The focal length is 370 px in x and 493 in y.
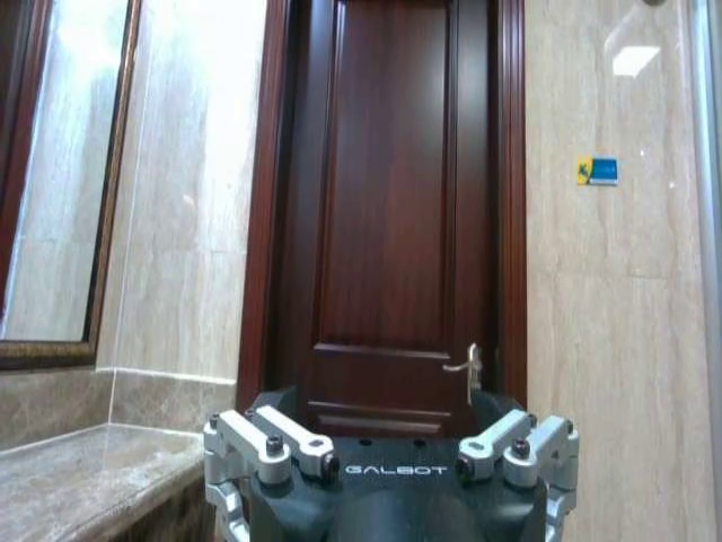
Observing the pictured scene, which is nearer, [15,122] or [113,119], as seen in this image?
[15,122]

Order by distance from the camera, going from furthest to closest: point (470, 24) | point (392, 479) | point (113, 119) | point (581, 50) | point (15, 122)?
point (470, 24) → point (581, 50) → point (113, 119) → point (15, 122) → point (392, 479)

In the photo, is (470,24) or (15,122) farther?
(470,24)

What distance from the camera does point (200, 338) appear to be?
43.46 inches

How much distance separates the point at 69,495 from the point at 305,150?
0.909 m

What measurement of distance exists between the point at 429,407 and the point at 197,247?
805mm

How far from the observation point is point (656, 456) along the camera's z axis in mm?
1007

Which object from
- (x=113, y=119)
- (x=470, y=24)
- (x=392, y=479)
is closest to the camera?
(x=392, y=479)

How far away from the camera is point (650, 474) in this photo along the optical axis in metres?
1.002

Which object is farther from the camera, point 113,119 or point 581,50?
point 581,50

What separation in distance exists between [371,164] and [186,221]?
0.607 meters

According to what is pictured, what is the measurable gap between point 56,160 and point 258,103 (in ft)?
2.134

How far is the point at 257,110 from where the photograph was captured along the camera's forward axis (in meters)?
1.188

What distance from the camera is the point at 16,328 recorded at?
100.4 cm

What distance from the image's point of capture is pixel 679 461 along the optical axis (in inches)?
39.55

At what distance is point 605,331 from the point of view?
1.051 meters

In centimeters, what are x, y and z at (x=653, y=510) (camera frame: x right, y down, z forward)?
(76.9, 47.6, 99.1)

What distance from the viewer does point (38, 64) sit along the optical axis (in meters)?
1.075

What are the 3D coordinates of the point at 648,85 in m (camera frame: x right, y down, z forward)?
(0.868, -0.440, 1.141)

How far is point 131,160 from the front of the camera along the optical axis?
117.0cm

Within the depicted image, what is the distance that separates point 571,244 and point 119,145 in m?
1.355

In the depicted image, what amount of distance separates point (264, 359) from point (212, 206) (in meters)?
0.401

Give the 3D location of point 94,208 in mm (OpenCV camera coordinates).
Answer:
(-822, -150, 1099)
